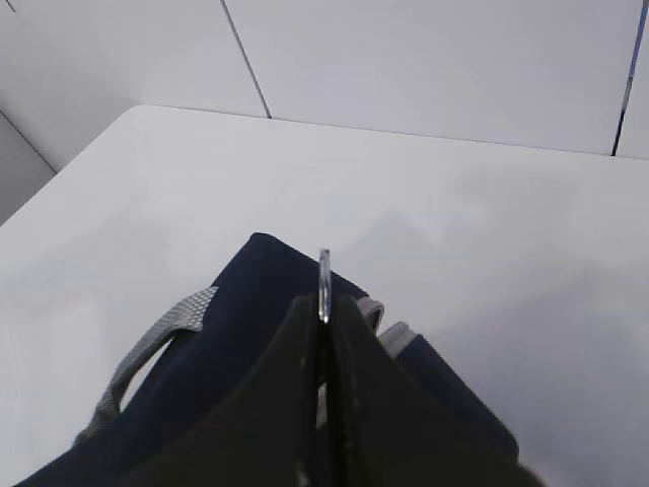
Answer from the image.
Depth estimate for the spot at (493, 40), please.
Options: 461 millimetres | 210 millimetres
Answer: 461 millimetres
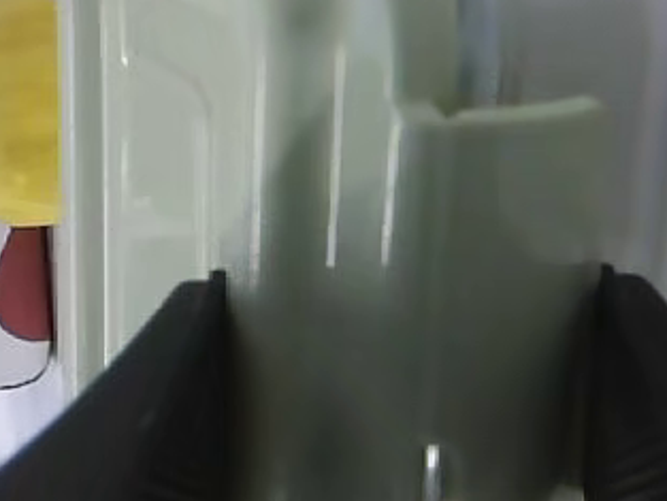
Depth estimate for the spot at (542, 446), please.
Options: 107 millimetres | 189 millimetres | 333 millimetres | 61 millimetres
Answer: 107 millimetres
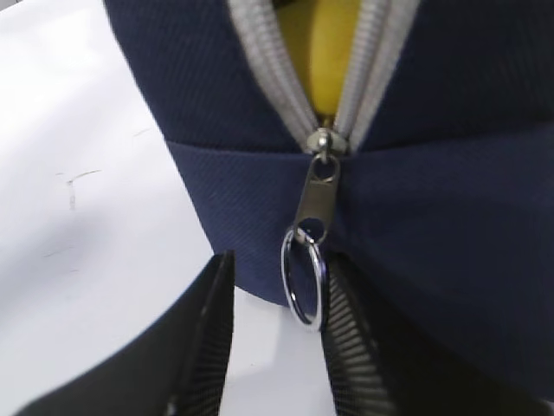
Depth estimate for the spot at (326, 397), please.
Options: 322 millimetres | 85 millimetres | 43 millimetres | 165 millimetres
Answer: 165 millimetres
